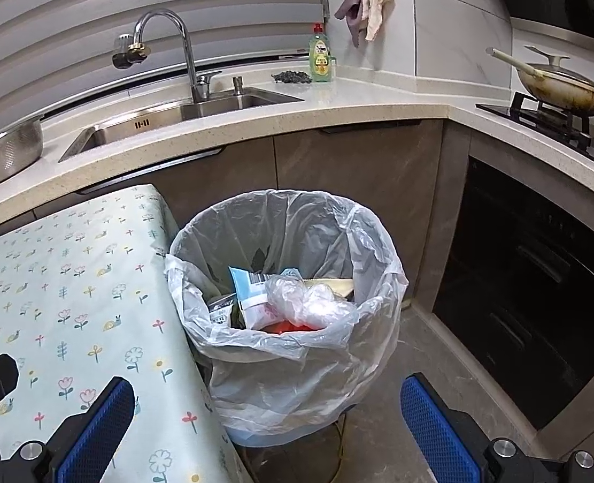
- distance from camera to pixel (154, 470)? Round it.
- 15 cm.
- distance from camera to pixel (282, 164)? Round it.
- 69 cm.
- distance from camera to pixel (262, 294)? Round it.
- 38 cm.
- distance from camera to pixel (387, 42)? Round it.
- 90 cm.
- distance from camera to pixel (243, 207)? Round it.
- 44 cm.
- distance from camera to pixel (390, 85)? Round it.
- 96 cm.
